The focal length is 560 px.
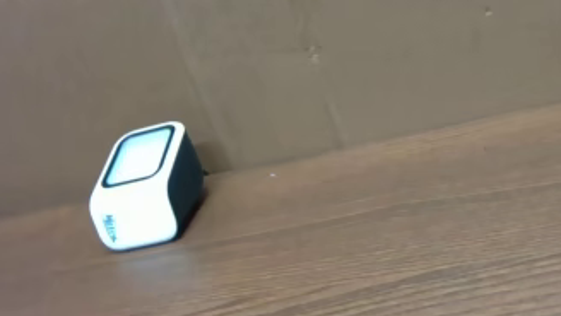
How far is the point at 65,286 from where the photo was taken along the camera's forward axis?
588 millimetres

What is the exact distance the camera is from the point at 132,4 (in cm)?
65.7

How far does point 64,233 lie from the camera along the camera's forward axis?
71.8cm

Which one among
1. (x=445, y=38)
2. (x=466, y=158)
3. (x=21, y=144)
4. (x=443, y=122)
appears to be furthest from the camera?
(x=21, y=144)

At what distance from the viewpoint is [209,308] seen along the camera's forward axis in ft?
1.505

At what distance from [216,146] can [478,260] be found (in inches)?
15.99

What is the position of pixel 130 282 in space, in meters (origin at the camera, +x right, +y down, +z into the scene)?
(-0.136, 0.117, 0.545)

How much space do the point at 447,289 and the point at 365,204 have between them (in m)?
0.159

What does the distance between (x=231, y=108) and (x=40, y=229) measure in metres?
0.298

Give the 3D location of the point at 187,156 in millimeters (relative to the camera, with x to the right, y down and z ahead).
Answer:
(-99, -2, 637)

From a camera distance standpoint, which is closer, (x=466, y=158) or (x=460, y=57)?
(x=466, y=158)

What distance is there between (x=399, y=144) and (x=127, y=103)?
0.343 metres

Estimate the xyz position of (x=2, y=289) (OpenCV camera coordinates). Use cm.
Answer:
(-28.6, 13.8, 63.3)

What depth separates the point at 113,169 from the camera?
2.051ft

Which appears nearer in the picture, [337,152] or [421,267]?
[421,267]

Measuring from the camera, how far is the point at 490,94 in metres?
0.580

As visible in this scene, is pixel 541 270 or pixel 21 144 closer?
pixel 541 270

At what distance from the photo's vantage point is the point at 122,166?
624 mm

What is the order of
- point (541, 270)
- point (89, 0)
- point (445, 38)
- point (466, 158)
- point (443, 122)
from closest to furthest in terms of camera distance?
point (541, 270)
point (466, 158)
point (445, 38)
point (443, 122)
point (89, 0)

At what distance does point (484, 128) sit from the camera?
1.863 ft

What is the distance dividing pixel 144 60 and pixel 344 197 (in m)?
0.305

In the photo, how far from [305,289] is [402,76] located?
0.919 feet

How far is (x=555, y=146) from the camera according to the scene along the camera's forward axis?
484 millimetres
